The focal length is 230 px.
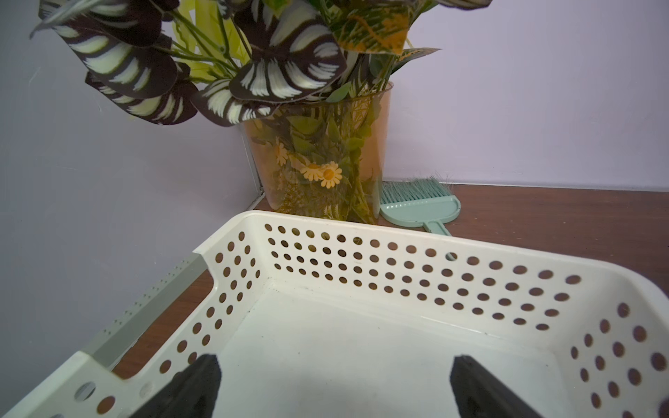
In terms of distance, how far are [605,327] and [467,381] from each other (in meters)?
0.14

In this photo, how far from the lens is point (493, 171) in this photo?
1.409 ft

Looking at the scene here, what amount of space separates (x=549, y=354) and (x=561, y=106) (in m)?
0.37

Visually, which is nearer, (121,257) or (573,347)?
(573,347)

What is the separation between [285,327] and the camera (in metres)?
0.22

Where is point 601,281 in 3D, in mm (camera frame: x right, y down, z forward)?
(172, 33, 150)

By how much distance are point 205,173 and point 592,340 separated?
44.4 cm

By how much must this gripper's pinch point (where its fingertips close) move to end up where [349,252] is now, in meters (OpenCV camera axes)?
(0.014, -0.027, 0.121)

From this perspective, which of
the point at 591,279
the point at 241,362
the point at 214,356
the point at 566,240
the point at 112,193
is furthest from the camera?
the point at 566,240

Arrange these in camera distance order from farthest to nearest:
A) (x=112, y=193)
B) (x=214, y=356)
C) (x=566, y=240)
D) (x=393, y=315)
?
(x=566, y=240) > (x=112, y=193) > (x=393, y=315) > (x=214, y=356)

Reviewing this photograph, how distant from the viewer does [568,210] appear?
33.8cm

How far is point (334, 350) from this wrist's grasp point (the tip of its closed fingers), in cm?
11.9

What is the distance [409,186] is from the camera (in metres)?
0.40

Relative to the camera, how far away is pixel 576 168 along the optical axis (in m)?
0.40

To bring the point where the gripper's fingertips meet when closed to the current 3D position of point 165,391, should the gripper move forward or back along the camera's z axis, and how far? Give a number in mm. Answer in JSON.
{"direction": "back", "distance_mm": 22}

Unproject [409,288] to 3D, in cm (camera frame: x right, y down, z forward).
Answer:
(7.0, 5.4, 21.6)

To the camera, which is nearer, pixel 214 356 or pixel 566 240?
pixel 214 356

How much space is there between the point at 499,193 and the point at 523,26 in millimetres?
216

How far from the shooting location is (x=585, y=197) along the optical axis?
36.2 centimetres

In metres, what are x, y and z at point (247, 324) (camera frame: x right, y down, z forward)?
(-0.084, 0.090, 0.228)

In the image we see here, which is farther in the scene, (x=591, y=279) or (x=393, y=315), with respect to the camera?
(x=393, y=315)

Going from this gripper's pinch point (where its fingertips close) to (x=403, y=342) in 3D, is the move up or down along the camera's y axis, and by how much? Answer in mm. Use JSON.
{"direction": "down", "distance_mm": 45}

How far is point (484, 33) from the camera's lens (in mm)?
331

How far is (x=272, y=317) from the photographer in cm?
23.2

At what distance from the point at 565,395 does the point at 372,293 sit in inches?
5.97

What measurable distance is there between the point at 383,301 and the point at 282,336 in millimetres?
102

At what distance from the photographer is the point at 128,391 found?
143mm
